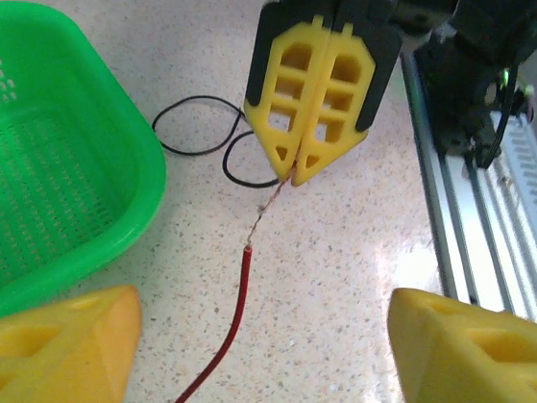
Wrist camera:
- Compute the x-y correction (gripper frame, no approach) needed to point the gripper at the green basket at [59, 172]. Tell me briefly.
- Go 0.188 m left and 0.082 m down.
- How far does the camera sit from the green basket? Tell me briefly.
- Depth: 0.339 m.
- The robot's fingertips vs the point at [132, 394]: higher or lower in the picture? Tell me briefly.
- The robot's fingertips are higher in the picture.
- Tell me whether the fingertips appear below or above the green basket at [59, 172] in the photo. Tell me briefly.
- The fingertips appear below the green basket at [59, 172] in the photo.
